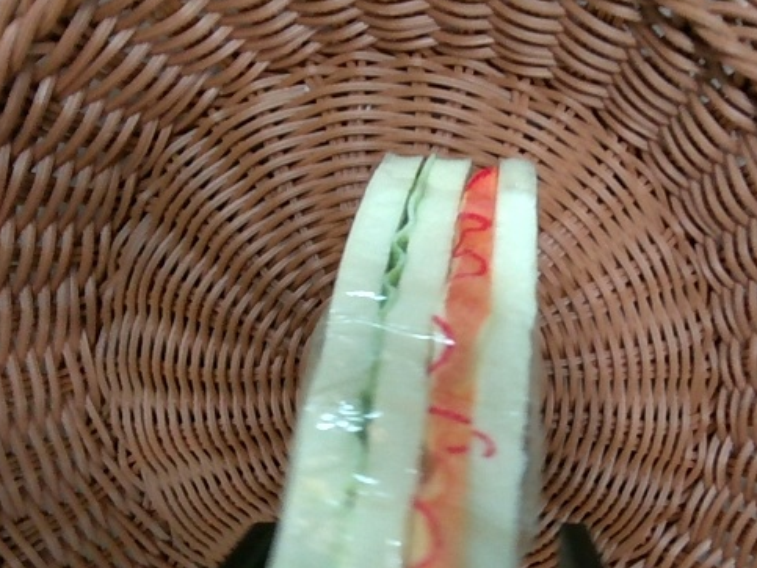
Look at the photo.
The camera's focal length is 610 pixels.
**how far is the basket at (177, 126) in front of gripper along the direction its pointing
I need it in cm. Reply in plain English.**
About 5.1 centimeters, forward only.

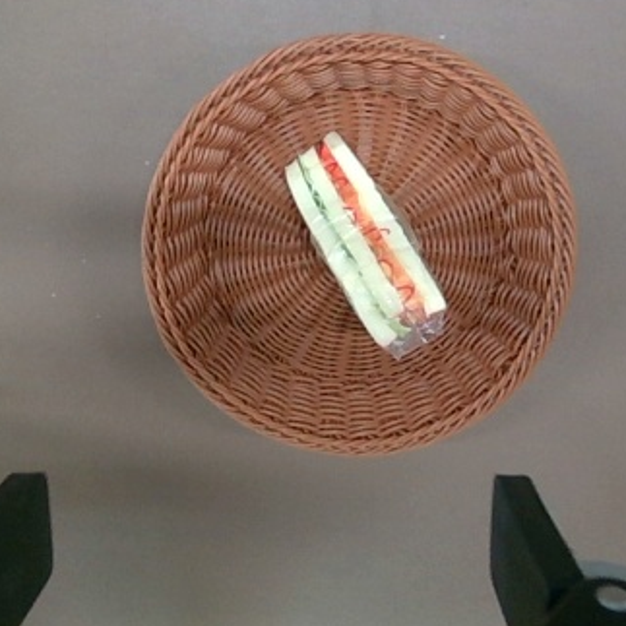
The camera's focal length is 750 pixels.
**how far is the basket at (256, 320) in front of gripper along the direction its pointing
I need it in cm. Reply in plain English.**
About 39.4 centimeters, forward only.

